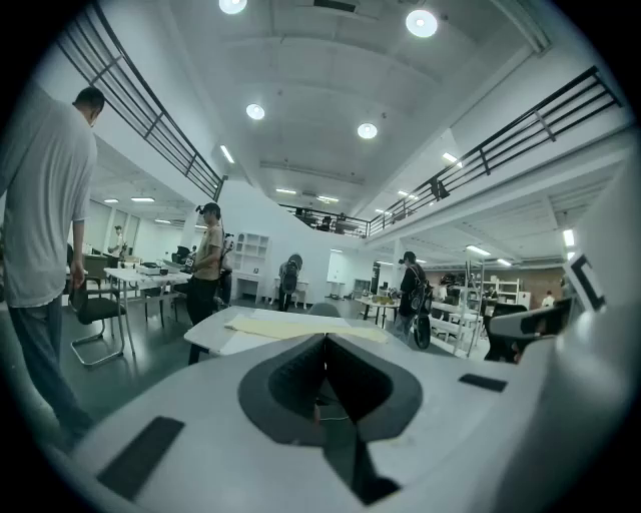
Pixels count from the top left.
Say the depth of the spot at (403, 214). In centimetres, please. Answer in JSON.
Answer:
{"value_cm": 457.6}
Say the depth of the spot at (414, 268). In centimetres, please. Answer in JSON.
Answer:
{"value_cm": 191.8}
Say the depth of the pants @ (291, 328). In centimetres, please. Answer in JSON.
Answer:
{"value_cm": 88.1}
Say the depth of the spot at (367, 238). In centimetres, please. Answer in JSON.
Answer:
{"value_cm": 634.5}
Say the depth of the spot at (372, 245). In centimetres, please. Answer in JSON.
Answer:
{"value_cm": 592.1}
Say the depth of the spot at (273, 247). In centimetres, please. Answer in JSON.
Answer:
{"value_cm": 450.8}
